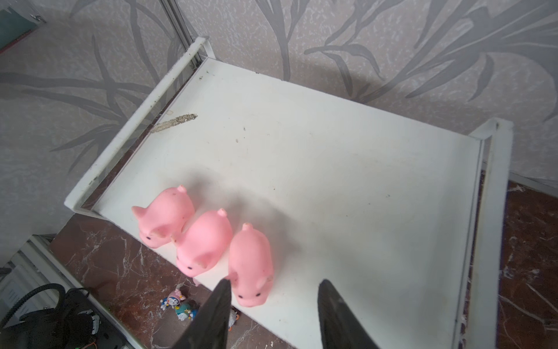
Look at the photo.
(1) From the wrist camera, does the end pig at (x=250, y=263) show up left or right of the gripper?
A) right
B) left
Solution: B
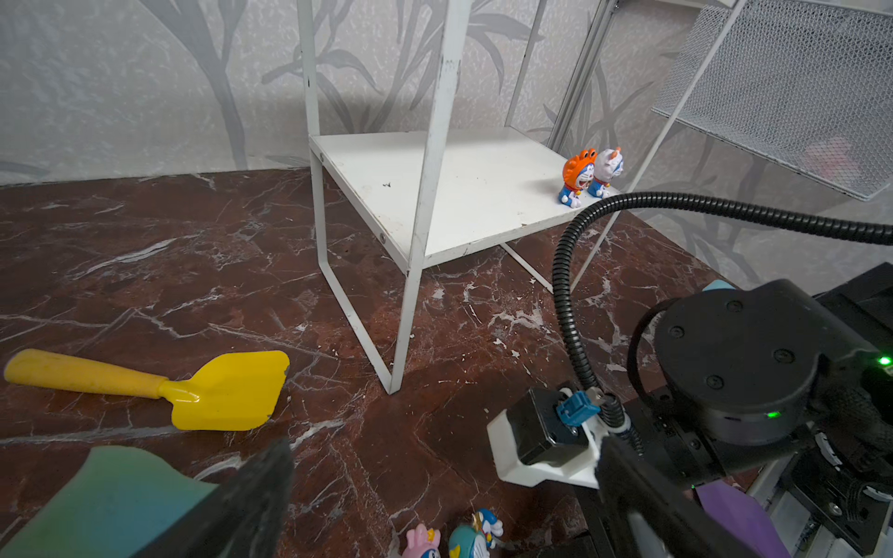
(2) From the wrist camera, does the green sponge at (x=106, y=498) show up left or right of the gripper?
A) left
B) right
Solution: A
